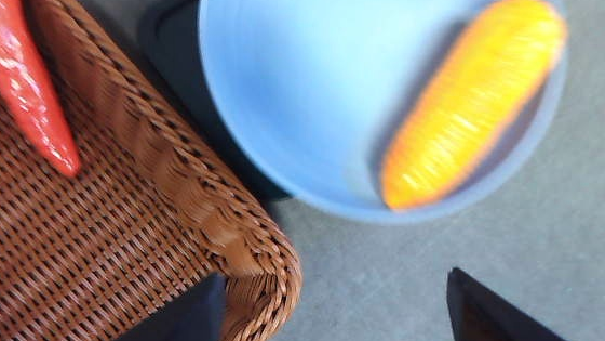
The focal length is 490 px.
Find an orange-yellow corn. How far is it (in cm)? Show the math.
Location: (470, 100)
Edge pixels: (405, 209), (543, 2)
Size in pixels = √((543 - 405)² + (209 - 2)²) = 249 px
Real size ≈ 14.1 cm
Distance from the camera = focal length · real size / size in pixels = 490 · 14.1 / 249 = 27.7 cm
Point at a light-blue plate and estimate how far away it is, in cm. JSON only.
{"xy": [307, 46], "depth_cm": 31.1}
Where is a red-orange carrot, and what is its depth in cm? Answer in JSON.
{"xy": [28, 67], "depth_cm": 28.7}
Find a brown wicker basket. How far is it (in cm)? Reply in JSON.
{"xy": [115, 231], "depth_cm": 31.2}
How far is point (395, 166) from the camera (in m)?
0.294
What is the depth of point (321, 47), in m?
0.310
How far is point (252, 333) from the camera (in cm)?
26.1
